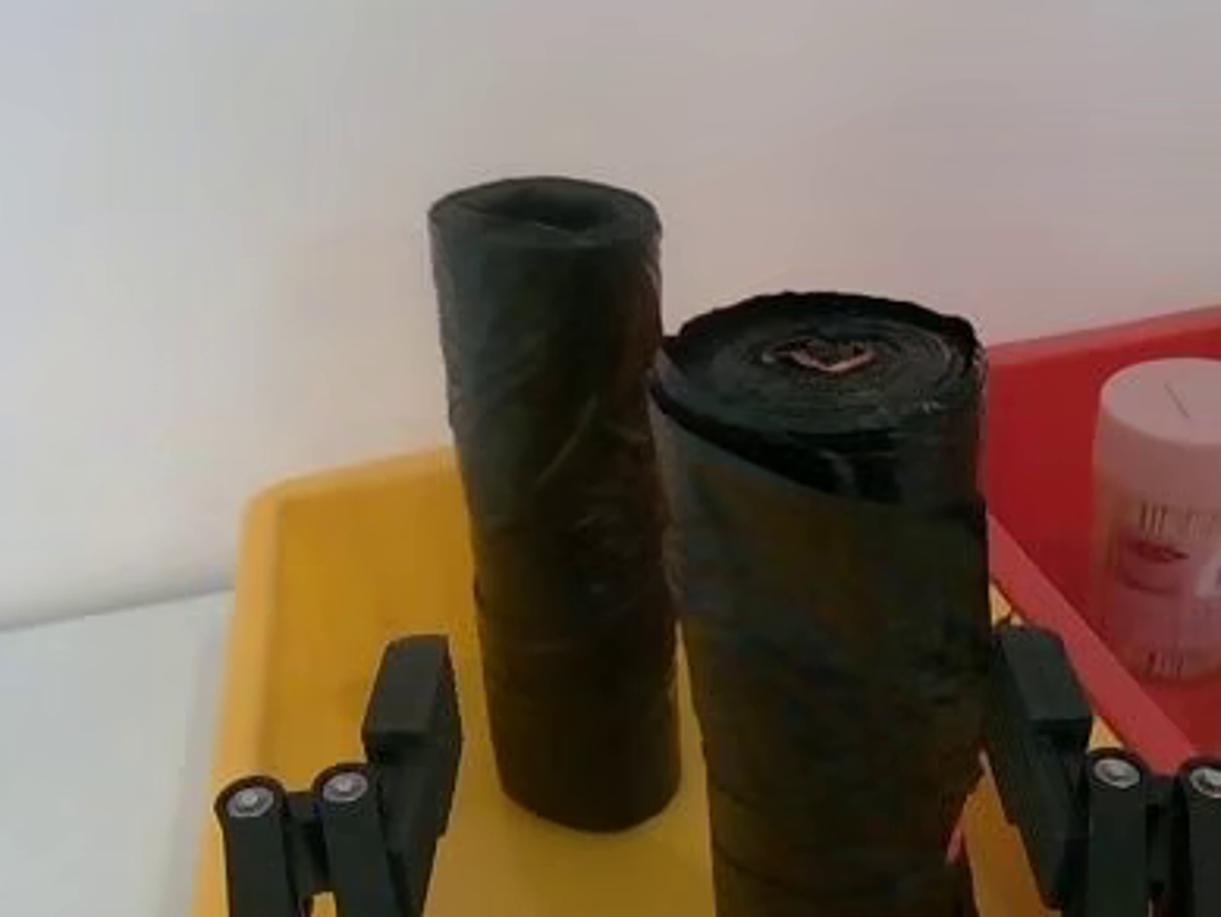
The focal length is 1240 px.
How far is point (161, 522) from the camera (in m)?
0.404
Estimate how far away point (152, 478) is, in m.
0.394
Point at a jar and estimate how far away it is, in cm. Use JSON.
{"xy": [1194, 441], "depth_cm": 34.1}
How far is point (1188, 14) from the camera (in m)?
0.428
